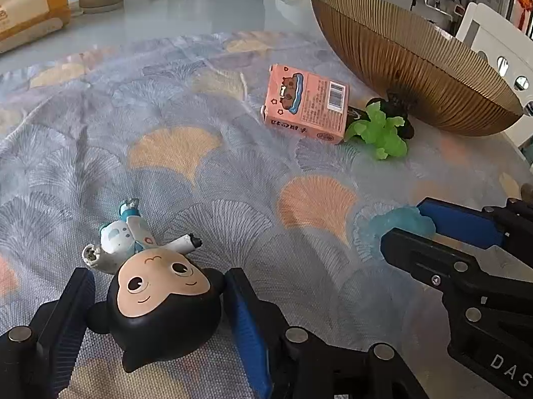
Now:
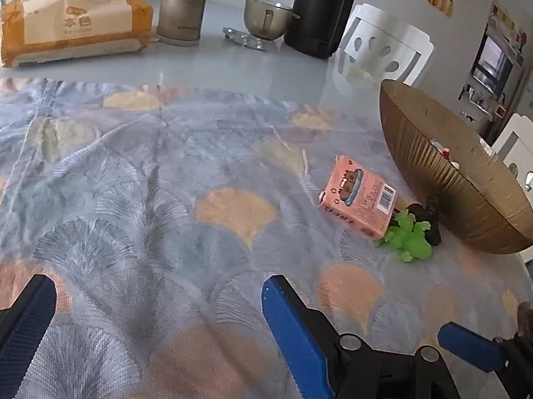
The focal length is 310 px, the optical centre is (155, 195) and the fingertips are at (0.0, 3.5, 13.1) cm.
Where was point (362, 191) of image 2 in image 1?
[306, 95]
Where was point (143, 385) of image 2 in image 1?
[98, 348]
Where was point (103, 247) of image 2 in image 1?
[40, 217]
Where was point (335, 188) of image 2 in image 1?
[276, 99]
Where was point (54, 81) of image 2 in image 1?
out of view
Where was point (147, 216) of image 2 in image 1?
[78, 176]
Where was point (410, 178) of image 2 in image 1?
[364, 75]
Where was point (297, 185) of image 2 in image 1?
[237, 108]
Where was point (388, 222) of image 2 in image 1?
[344, 121]
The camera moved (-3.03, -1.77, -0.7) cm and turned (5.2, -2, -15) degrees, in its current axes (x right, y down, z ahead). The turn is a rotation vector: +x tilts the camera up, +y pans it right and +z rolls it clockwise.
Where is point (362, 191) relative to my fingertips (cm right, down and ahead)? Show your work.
In image 1: (306, 95)
Lens distortion: too large to triangulate
Estimated depth ≈ 18.4 cm
Right of the camera ≈ 14.6 cm
Down from the camera ≈ -0.3 cm
From the fingertips = (right, down, depth) − fingertips = (14.6, -0.3, 18.4) − (0.0, 3.5, 13.1) = (14.6, -3.8, 5.3) cm
If I closed now, would that point be between the fingertips? no
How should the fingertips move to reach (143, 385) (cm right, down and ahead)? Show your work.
In image 1: (98, 348)
Lens distortion: too large to triangulate
Estimated depth ≈ 11.5 cm
Right of the camera ≈ -0.5 cm
Down from the camera ≈ 8.1 cm
From the fingertips = (right, down, depth) − fingertips = (-0.5, 8.1, 11.5) − (0.0, 3.5, 13.1) = (-0.5, 4.6, -1.6) cm
If I closed now, would that point be between the fingertips? no
